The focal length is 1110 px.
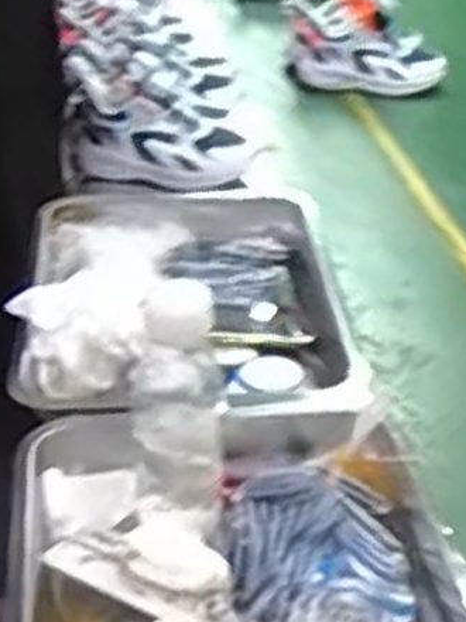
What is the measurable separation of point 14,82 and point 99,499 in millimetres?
644

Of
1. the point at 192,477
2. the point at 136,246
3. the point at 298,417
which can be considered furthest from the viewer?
the point at 136,246

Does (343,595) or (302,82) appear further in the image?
(302,82)

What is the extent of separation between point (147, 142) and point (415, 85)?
1.705ft

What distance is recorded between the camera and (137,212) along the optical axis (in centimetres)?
107.4

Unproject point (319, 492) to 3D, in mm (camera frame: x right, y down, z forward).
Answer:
(54, 113, 706)

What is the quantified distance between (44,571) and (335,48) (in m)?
1.04

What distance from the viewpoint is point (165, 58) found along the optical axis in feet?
4.36

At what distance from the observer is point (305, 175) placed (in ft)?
4.21

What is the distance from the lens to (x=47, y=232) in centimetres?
103.3

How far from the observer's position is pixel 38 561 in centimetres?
66.8

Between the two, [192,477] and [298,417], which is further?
[298,417]

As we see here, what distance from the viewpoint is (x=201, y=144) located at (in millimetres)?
1203

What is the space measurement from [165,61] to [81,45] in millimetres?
116

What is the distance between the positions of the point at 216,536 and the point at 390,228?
57.2cm

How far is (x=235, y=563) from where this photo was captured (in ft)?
2.21

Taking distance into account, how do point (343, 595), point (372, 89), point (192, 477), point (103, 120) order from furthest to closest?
point (372, 89) → point (103, 120) → point (192, 477) → point (343, 595)

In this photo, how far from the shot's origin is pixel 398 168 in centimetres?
135.0

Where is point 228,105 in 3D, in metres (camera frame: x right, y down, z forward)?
(-0.006, -0.245, 1.331)

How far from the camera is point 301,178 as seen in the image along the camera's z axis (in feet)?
4.19

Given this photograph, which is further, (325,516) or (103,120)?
(103,120)

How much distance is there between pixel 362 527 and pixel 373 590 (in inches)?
1.86

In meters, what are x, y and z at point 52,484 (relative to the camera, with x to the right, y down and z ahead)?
(-0.120, 0.116, 0.738)
